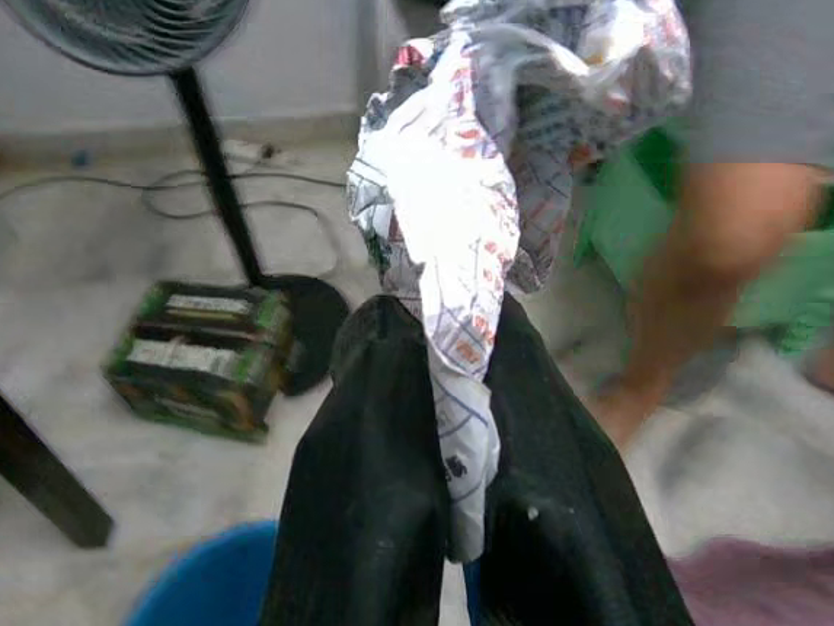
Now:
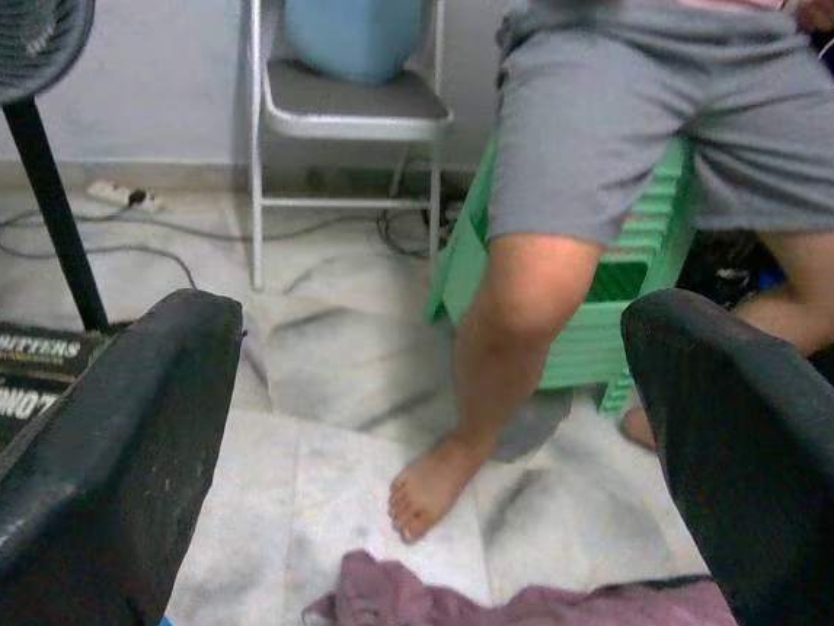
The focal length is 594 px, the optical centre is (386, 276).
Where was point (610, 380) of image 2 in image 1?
[793, 318]
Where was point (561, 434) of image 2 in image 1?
[734, 378]
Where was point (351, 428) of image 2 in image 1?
hidden
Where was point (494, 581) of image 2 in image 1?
[676, 529]
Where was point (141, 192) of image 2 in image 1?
[271, 147]
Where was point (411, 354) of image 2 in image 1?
[560, 297]
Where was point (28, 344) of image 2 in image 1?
[197, 301]
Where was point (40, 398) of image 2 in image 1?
[217, 352]
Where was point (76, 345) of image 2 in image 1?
[242, 301]
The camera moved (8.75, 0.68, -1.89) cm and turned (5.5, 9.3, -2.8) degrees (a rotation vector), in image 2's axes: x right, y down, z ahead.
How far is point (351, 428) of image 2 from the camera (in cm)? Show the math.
Match in image 1: hidden, so can't triangulate
Depth by eye ≈ 99.0 cm
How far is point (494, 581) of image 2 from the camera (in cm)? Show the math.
Match in image 1: (676, 529)
Lens distortion: small
Corrected for the turn = (676, 529) rotated by (-5.5, -9.3, 2.8) degrees = (561, 593)
Parallax in x = 561 - 494 = 67 px
Pixels from centre = 561 - 386 = 175 px
Depth = (focal length × move right - pixels from centre × move ahead) / parallax = (594 × 8.75 - 175 × (-1.89)) / 67 = (5197.5 - (-330.75)) / 67 = 5528.25 / 67 = 82.5 cm
